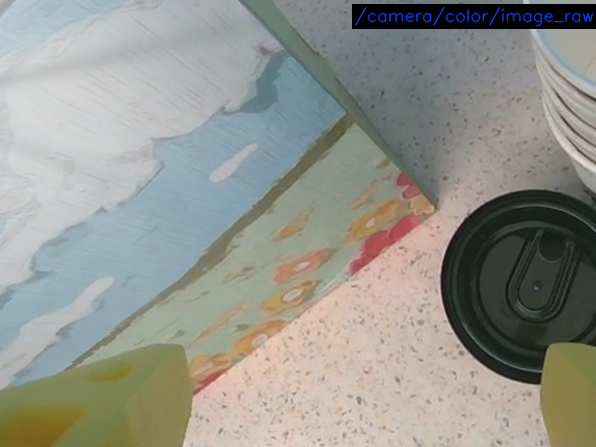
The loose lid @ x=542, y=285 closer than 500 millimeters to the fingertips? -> yes
